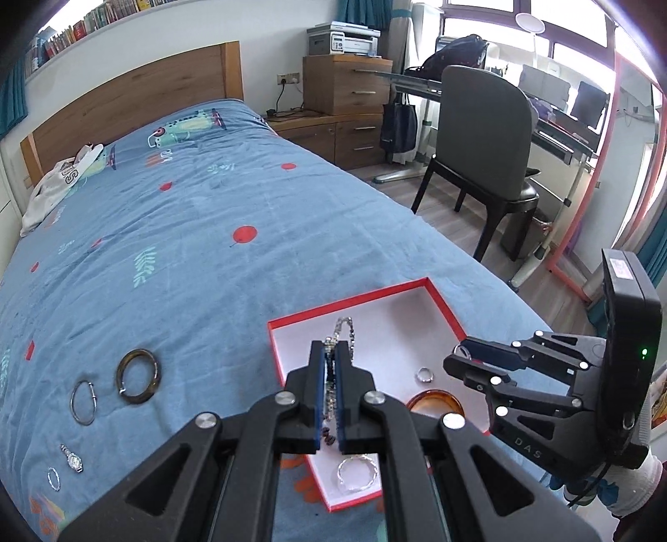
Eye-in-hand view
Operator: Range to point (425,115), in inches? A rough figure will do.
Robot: Estimated at 55 in.
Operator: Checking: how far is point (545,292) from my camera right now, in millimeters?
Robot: Estimated at 981 mm.
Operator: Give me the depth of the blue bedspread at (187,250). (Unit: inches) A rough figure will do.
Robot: 16 in from the camera.
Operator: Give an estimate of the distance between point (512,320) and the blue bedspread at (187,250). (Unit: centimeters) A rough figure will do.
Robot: Estimated: 55 cm.
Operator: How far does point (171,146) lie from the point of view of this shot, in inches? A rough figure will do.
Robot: Close to 33 in.
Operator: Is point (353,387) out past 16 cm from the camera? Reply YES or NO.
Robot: NO
